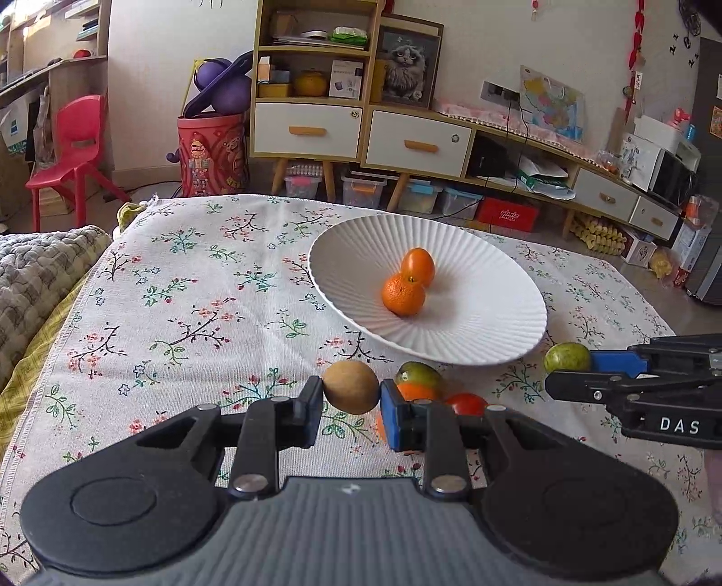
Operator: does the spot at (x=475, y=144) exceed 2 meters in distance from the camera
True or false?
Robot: False.
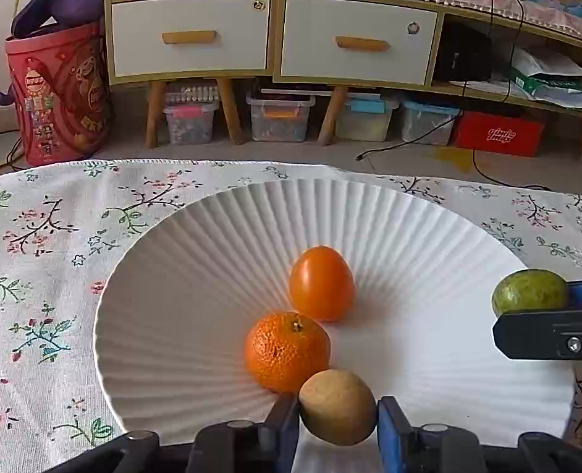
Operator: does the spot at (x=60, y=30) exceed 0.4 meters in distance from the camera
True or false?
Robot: True.
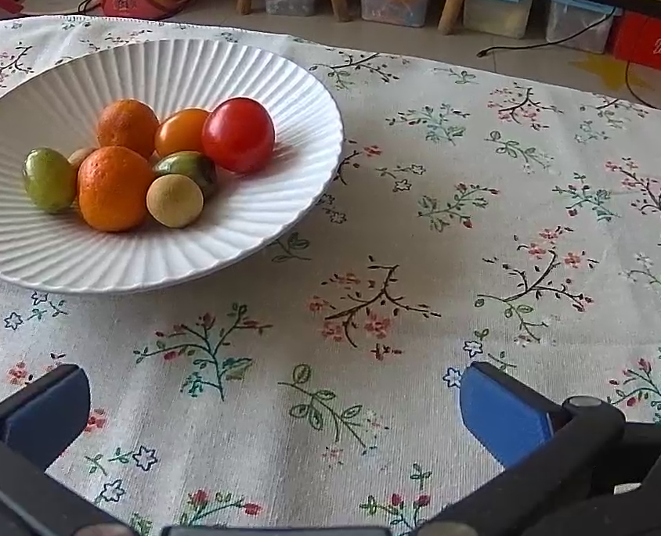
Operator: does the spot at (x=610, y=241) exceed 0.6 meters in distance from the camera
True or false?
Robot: False.
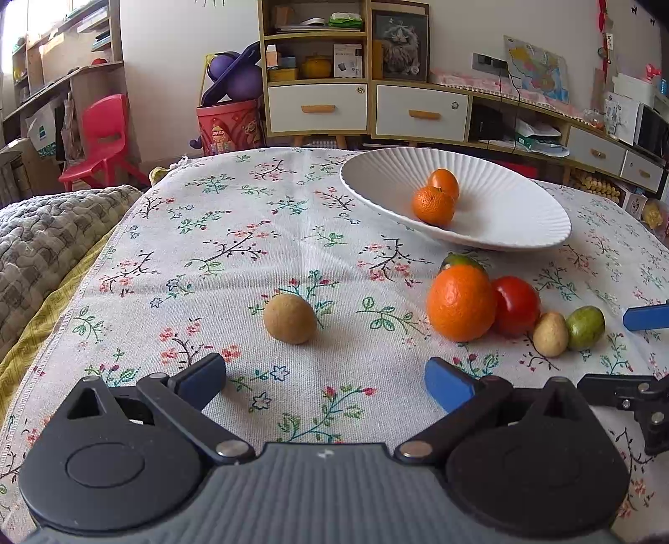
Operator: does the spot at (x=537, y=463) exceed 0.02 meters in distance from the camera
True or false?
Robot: True.
